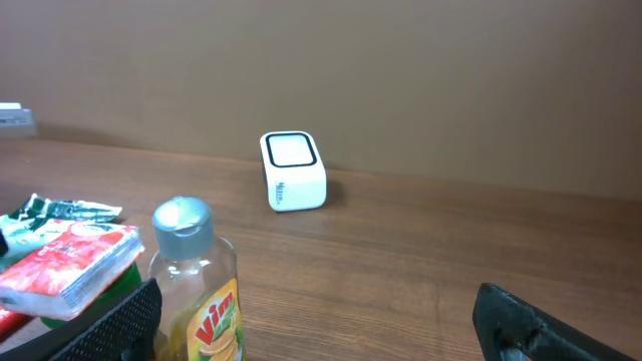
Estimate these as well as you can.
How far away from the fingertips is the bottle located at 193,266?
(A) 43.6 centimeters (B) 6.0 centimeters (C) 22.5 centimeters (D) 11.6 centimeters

D

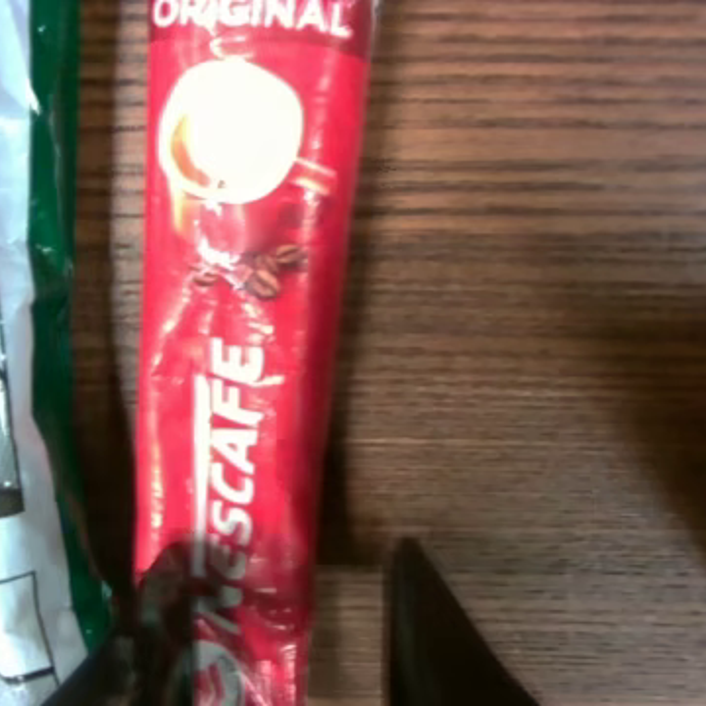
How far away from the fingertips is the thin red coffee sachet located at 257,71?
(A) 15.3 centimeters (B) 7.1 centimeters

B

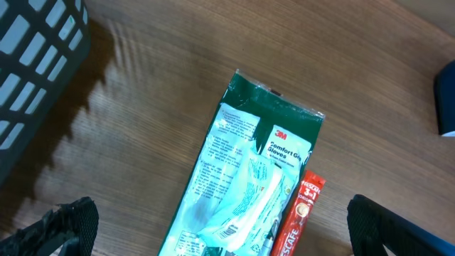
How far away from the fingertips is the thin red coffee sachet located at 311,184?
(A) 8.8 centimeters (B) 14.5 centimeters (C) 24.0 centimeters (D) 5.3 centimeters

C

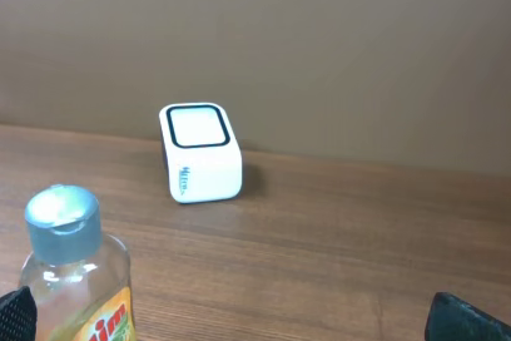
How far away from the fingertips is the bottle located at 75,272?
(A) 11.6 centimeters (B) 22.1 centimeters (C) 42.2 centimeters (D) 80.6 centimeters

A

